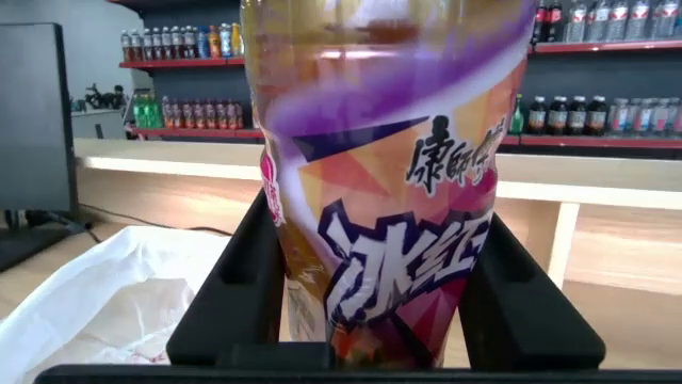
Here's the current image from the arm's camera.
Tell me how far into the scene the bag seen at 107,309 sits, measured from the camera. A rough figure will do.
about 0.44 m

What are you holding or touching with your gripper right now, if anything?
I'm holding a drink bottle with a colourful label bearing Chinese characters.

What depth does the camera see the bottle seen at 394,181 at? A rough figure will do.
about 0.07 m

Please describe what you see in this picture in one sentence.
A bottle with a colourful orange, red and purple label is held up close between black gripper fingers, with a white plastic bag, a wooden counter, a dark monitor and shelves of drinks behind it.

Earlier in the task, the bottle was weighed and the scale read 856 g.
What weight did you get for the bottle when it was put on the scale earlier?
856 g

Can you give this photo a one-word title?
Grasp

